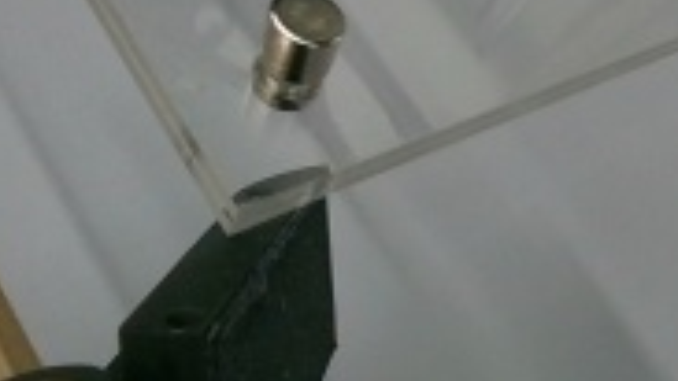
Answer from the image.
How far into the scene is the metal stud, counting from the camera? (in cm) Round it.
12
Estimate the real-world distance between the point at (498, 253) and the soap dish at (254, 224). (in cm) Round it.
soap dish not found
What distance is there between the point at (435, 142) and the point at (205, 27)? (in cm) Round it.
4
